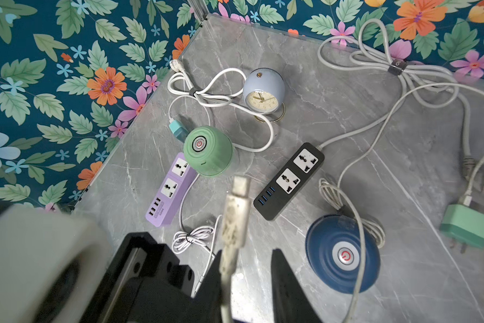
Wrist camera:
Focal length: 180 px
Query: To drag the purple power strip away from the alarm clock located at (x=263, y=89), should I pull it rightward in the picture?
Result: No.
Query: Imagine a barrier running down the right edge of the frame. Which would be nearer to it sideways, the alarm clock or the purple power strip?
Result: The alarm clock.
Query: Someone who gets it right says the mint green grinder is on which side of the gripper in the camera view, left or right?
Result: Left.
